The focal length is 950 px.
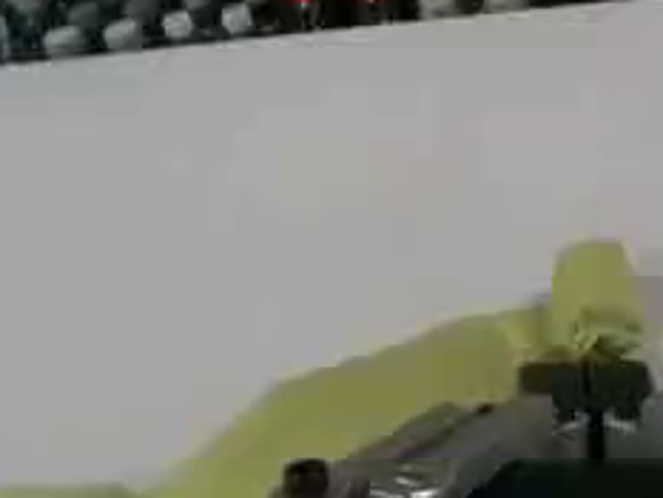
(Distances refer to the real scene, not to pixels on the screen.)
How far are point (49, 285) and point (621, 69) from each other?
0.672ft

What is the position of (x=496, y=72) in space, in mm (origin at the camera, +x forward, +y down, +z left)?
(354, -67, -63)

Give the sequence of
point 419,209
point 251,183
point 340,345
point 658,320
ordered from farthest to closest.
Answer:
point 251,183, point 419,209, point 340,345, point 658,320

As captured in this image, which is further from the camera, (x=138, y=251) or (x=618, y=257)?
(x=138, y=251)

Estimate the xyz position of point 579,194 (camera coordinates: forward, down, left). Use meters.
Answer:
(0.281, -0.016, -0.075)

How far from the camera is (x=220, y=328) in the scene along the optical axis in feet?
0.927

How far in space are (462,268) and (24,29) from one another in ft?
3.202

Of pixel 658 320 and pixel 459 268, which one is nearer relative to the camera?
pixel 658 320

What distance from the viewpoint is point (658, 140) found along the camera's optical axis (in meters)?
0.289

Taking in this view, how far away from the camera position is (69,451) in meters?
0.263

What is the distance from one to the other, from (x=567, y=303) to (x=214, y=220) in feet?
0.444

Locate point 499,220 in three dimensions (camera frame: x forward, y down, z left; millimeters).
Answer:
(284, -8, -51)

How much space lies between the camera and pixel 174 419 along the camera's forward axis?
259 mm

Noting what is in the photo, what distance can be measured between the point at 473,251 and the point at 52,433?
0.120 meters

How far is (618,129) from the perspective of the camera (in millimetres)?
302

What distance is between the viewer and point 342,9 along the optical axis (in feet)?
3.236

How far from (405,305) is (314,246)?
0.046 metres

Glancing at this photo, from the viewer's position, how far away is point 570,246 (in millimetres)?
259

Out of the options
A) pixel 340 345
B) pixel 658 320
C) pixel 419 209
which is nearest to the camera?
pixel 658 320

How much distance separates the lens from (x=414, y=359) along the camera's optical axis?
238 mm

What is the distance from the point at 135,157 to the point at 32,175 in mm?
40

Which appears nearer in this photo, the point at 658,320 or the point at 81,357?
the point at 658,320

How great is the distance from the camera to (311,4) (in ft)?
3.184
